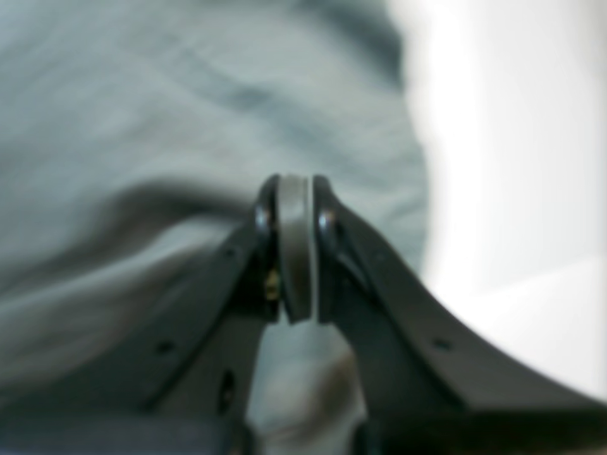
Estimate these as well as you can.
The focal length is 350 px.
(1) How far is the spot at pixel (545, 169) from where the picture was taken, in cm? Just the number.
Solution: 20.0
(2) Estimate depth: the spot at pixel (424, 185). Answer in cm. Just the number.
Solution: 17.1
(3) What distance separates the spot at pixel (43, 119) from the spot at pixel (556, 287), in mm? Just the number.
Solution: 251
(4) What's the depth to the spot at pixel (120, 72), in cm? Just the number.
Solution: 14.2
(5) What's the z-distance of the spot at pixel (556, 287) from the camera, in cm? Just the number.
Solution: 18.5
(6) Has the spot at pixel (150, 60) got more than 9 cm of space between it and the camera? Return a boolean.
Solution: True
